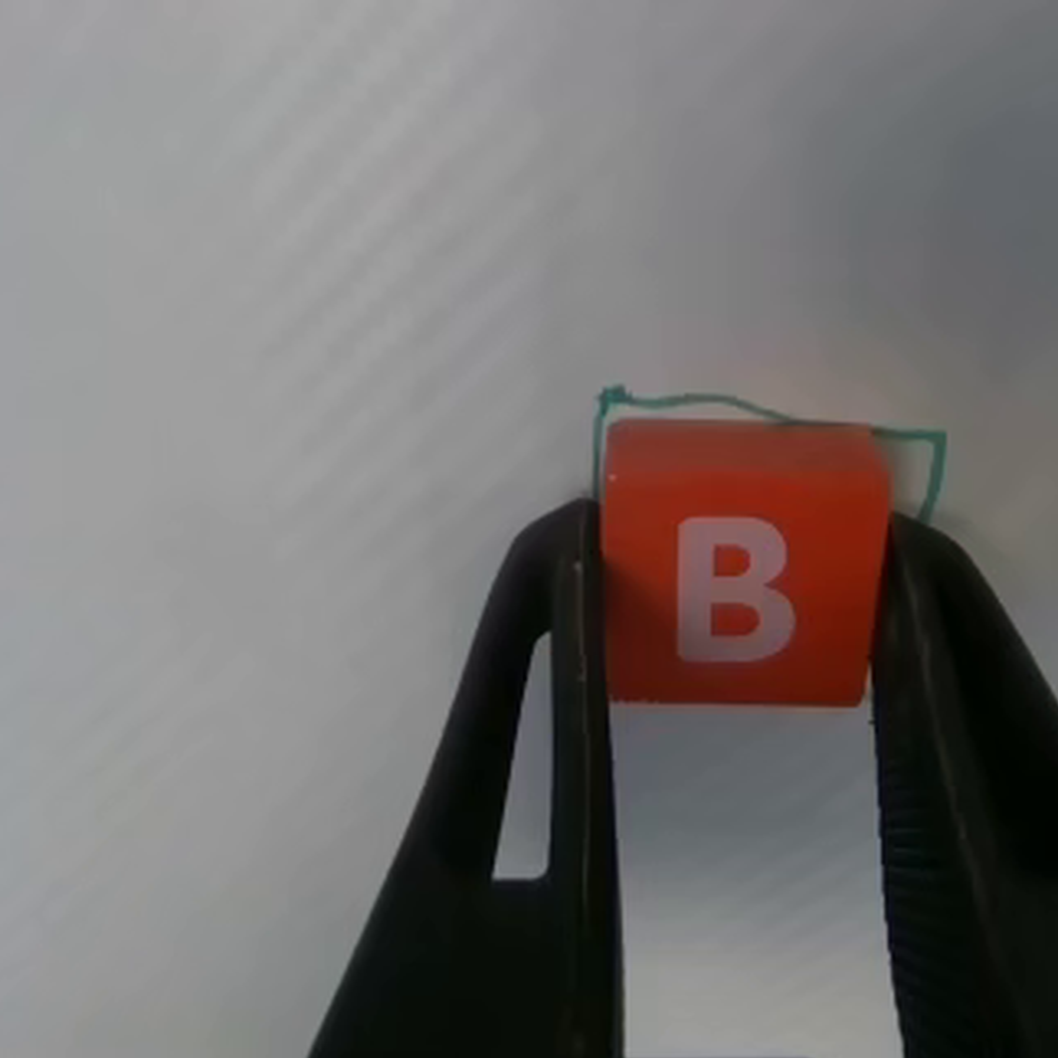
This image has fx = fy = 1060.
Edge to edge, how wide is the block (centimeters)?
About 2.9 centimeters across.
